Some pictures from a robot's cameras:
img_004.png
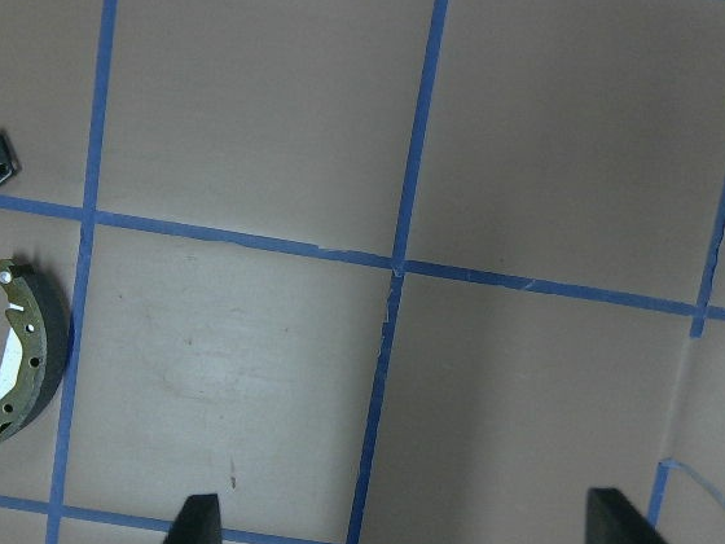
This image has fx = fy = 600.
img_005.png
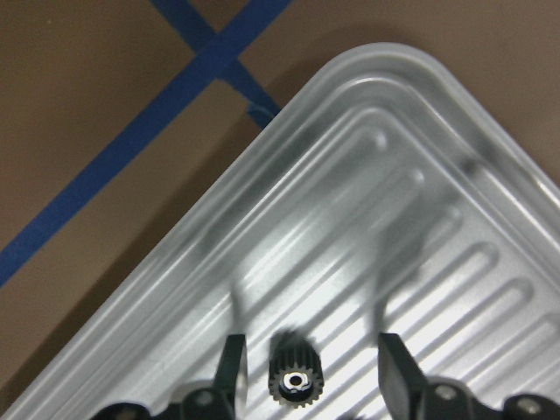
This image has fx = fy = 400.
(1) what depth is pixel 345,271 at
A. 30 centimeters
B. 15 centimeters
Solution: B.
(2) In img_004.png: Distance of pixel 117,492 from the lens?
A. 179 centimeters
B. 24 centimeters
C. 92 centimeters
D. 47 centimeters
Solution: D.
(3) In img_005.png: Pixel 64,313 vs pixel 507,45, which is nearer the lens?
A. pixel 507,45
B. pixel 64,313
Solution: A.
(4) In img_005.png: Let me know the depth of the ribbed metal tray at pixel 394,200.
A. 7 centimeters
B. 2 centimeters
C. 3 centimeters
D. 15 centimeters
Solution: D.
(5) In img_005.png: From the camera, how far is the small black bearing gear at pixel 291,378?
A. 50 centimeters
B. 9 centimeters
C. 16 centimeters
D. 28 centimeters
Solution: C.
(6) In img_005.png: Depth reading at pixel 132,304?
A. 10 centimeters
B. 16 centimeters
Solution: B.
